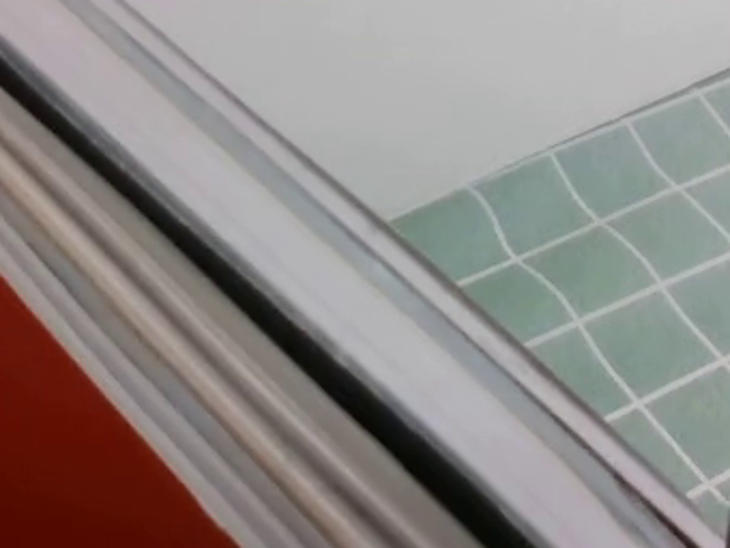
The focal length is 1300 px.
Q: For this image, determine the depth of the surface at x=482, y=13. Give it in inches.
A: About 20.0 inches.
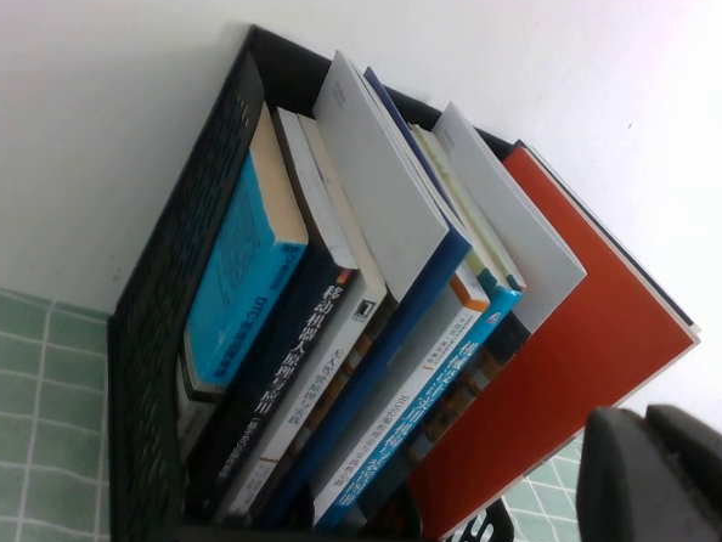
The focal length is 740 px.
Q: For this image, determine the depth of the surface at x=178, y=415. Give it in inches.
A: About 18.3 inches.
